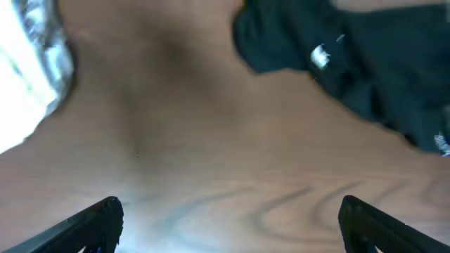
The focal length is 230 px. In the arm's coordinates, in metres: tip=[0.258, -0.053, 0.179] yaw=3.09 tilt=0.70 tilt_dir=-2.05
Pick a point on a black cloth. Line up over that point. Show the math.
Black cloth: at (384, 74)
Where the gripper would land: (173, 180)
Gap right in the image ≈ 0.335 m
Gap up in the image ≈ 0.172 m
Image right, in the arm's axes = (cos(yaw), sin(yaw)) = (cos(3.09), sin(3.09)) = (-0.999, 0.052)
Image up, in the arm's axes = (-sin(yaw), cos(yaw)) = (-0.052, -0.999)
Move = gap right × image right + gap up × image up = 0.335 × (-0.999, 0.052) + 0.172 × (-0.052, -0.999) = (-0.344, -0.154) m
Target = tip + move = (0.258, -0.053) + (-0.344, -0.154) = (-0.086, -0.207) m
Length of the move = √((-0.344)² + (-0.154)²) = 0.377 m
Lined up to begin with (within 0.02 m)? 0.377 ≥ 0.02, so no
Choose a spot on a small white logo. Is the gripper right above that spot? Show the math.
Small white logo: at (319, 55)
Where the gripper would land: (173, 180)
Gap right in the image ≈ 0.194 m
Gap up in the image ≈ 0.178 m
Image right, in the arm's axes = (cos(yaw), sin(yaw)) = (cos(3.09), sin(3.09)) = (-0.999, 0.052)
Image up, in the arm's axes = (-sin(yaw), cos(yaw)) = (-0.052, -0.999)
Move = gap right × image right + gap up × image up = 0.194 × (-0.999, 0.052) + 0.178 × (-0.052, -0.999) = (-0.203, -0.168) m
Target = tip + move = (0.258, -0.053) + (-0.203, -0.168) = (0.055, -0.221) m
Length of the move = √((-0.203)² + (-0.168)²) = 0.264 m
Lined up (within 0.02 m)? 0.264 ≥ 0.02, so no
